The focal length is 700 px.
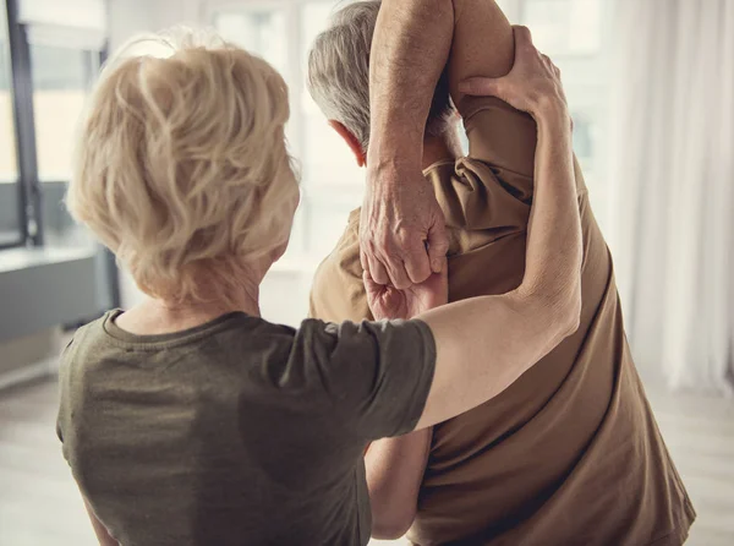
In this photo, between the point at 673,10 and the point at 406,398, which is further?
the point at 673,10

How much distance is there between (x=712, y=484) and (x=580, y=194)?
2.54 m

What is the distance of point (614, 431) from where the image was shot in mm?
989

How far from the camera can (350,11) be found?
1.05 metres

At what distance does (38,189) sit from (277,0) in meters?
2.18

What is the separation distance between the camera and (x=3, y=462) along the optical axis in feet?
10.9

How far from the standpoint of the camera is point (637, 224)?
4066 millimetres

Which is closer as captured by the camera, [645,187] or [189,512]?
[189,512]

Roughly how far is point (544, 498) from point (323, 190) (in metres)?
4.26

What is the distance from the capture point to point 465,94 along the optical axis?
0.97 metres

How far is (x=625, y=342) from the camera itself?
104 centimetres

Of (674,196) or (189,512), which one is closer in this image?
(189,512)

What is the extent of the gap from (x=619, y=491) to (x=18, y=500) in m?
2.76

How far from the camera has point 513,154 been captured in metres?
0.93

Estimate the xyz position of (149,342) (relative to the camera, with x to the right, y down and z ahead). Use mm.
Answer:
(-218, 69, 701)

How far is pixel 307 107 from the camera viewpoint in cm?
509

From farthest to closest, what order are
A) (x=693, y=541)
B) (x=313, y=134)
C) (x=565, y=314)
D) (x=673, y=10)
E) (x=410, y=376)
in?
(x=313, y=134)
(x=673, y=10)
(x=693, y=541)
(x=565, y=314)
(x=410, y=376)

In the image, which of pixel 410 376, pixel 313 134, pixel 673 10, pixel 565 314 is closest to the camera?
pixel 410 376

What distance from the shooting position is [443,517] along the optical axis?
1017 millimetres

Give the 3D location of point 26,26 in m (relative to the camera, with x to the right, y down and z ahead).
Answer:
(-2.33, -1.68, 4.76)

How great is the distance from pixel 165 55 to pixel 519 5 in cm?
406

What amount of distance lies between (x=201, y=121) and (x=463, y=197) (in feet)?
1.25

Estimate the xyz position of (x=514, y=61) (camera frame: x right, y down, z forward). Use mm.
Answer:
(201, -287, 950)
